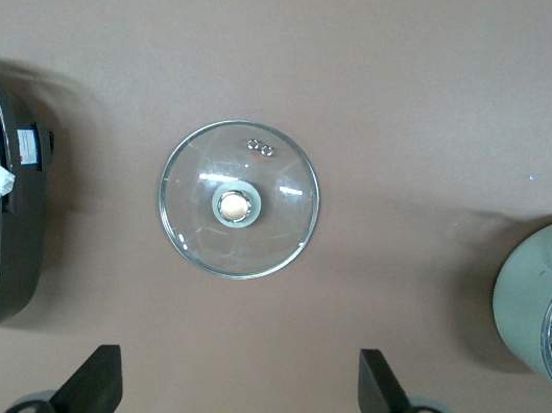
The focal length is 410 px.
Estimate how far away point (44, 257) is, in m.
0.639
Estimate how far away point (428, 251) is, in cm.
62.2
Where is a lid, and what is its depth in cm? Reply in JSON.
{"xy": [239, 199], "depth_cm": 56.2}
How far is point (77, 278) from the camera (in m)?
0.646
